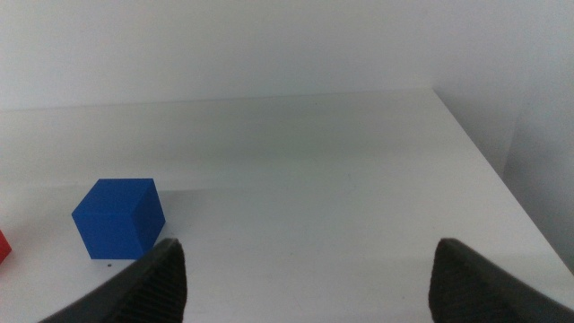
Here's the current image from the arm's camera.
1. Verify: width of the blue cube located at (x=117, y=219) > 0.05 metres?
yep
